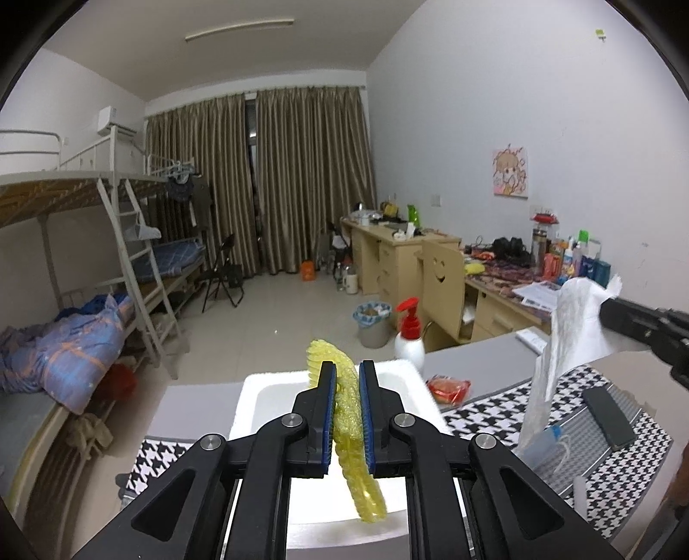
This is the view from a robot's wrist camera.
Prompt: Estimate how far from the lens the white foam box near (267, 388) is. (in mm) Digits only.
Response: 243

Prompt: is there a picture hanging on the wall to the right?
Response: yes, there's a small cartoon picture on it.

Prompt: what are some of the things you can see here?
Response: bunk beds, curtains, desks, a chair, a bottle, a phone

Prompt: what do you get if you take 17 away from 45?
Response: taking 17 away from 45 leaves 28.

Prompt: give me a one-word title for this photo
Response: dormitory

